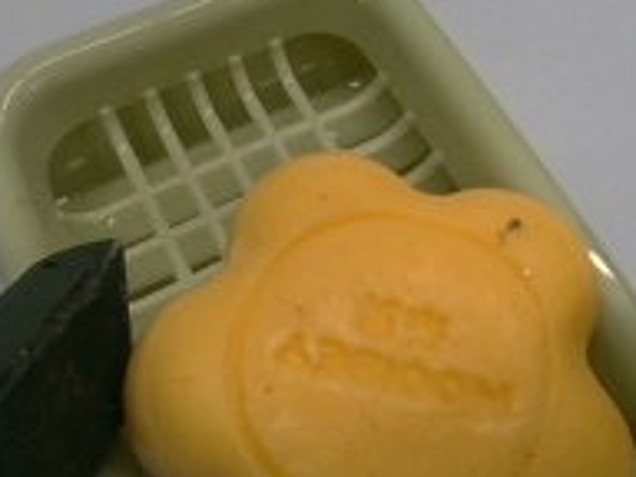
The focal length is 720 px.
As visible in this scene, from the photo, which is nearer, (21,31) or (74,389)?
(74,389)

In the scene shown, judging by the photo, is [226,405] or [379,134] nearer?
[226,405]

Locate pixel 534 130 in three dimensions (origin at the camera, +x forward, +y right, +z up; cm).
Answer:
(16.0, 4.8, 2.4)

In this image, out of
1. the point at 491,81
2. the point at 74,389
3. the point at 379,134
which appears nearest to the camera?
the point at 74,389

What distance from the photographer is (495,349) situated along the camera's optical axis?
0.085 metres

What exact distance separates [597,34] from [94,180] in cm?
12.1

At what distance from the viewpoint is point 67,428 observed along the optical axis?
0.244 feet

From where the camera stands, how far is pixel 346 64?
0.144 m

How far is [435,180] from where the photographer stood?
0.436 feet

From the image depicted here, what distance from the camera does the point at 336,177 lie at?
8.5 cm

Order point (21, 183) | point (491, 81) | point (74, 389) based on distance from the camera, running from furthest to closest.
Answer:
1. point (491, 81)
2. point (21, 183)
3. point (74, 389)

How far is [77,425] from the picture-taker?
0.077 metres

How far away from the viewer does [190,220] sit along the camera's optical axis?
0.131 metres

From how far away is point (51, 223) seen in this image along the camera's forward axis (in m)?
0.120

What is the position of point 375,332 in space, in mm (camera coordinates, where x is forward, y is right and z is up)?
(85, 7, -11)

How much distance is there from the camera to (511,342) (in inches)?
3.35

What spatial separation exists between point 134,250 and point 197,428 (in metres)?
0.053

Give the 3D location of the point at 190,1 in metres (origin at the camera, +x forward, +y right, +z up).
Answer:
(0.131, -0.023, 0.043)

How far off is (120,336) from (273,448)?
2.3cm

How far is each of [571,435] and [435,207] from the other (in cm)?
3.3

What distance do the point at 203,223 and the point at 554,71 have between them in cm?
9.1

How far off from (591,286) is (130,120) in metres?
0.088

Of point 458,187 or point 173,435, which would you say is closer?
point 173,435
